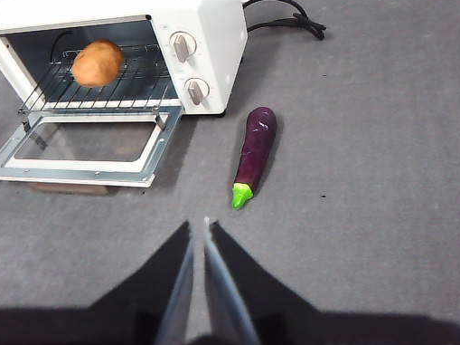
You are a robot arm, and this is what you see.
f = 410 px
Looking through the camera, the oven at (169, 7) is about 50.6 centimeters away.
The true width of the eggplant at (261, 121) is 3.5 centimeters.
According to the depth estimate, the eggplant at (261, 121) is 56.6 centimeters from the camera.
